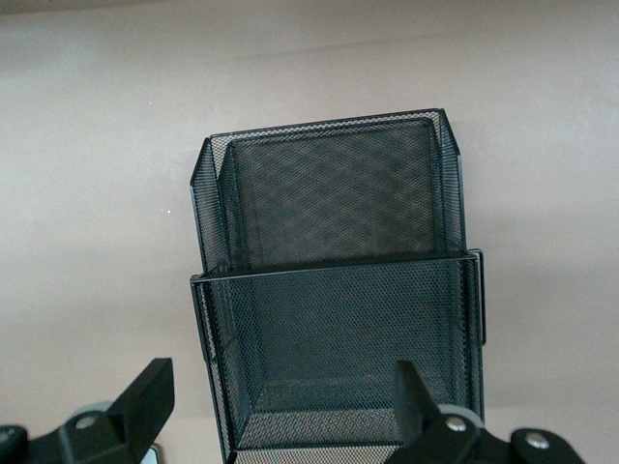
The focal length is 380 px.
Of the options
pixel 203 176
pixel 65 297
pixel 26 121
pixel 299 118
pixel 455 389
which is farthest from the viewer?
pixel 65 297

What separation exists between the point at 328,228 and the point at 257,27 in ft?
0.831

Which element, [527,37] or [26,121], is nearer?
[527,37]

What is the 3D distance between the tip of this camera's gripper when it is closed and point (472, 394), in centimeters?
25.9

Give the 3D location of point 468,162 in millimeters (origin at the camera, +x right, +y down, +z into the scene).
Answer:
(185, -83, 440)

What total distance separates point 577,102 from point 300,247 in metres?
0.360

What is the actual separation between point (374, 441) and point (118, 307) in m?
0.374

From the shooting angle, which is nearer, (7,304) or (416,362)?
(416,362)

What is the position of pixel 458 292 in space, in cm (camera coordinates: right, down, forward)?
(13.9, 5.6, 35.2)

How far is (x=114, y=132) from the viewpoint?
1.559ft

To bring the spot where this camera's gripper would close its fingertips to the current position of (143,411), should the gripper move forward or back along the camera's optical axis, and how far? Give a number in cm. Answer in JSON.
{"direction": "back", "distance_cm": 4.2}

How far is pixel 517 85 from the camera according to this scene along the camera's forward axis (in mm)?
421

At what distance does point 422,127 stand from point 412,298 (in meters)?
0.207

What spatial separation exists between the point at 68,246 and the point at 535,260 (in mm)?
605

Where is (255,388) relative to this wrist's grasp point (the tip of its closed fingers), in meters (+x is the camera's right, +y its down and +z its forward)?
(-0.060, 0.134, 0.303)

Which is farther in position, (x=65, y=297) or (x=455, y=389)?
(x=65, y=297)

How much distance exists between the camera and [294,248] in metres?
0.474

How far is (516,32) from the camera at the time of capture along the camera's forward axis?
41.3cm

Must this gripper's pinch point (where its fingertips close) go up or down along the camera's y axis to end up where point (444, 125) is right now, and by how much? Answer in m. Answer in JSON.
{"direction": "up", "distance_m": 0.163}

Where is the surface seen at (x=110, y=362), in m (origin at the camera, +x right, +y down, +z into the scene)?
(-0.286, 0.183, 0.527)

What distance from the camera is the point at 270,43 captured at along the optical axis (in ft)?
1.444

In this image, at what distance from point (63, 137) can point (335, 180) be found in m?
0.358

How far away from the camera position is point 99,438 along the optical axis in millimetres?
99

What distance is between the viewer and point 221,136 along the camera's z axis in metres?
0.398

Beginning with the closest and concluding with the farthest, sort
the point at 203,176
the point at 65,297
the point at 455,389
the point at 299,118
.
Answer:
the point at 203,176, the point at 455,389, the point at 299,118, the point at 65,297

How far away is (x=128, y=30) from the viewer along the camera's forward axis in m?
0.454

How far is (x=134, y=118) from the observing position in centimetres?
47.0
